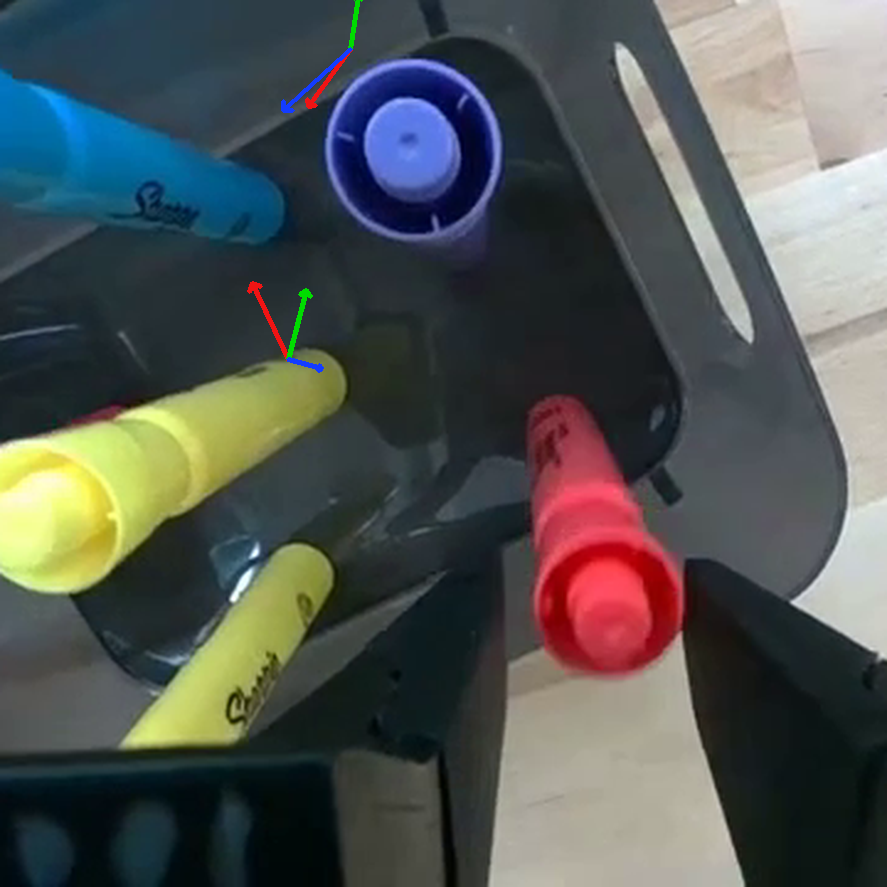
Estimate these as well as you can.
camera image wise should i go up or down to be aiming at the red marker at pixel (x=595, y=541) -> Up
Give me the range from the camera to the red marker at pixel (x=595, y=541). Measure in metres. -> 0.10 m
